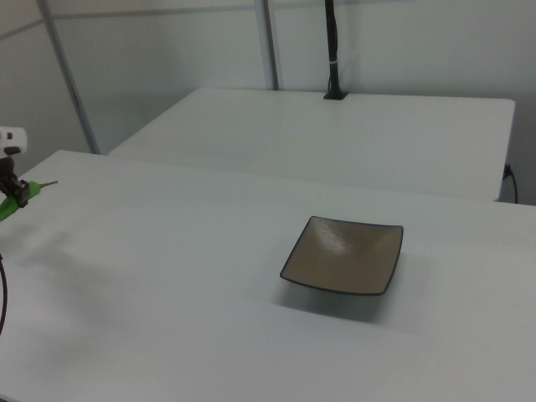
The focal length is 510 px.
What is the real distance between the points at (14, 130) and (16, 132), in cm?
0.9
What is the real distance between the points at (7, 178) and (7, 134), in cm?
11.1
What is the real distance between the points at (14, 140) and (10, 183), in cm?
12.2
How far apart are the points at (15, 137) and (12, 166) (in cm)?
8.5
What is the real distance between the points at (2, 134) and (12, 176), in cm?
10.9
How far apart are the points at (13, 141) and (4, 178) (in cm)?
11.4
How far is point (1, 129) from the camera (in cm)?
113.2
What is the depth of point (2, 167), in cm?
114.8
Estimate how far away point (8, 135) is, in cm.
112.7
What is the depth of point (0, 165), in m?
1.142
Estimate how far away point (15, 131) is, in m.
1.140
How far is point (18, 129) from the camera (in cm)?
114.9
